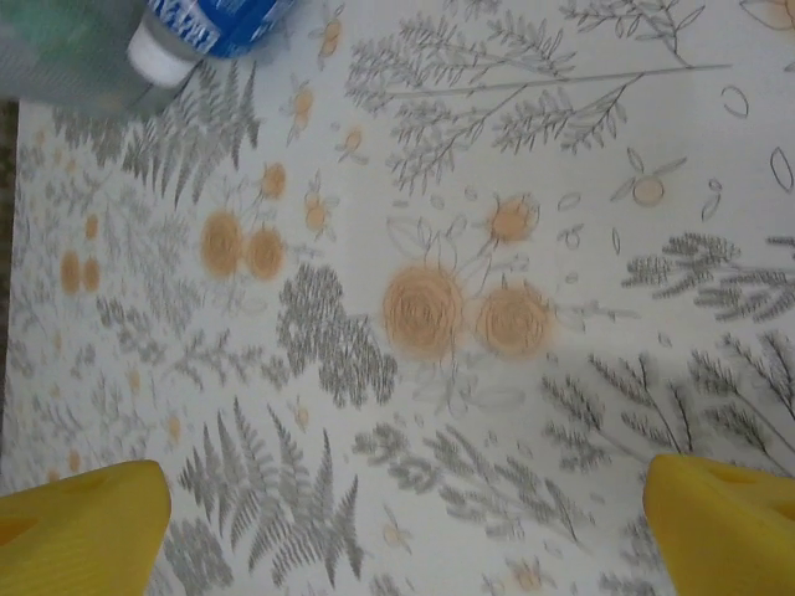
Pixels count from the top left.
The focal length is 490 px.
For alignment with the bottle at column 180, row 31, how much vertical motion in the tool frame does the gripper need? -> Nudge it 90 mm up.
After going 500 mm forward, am I still short of the bottle at column 180, row 31? (Y/N) -> N
quick check: the bottle at column 180, row 31 left or right of the tool tip -> Confirmed: left.
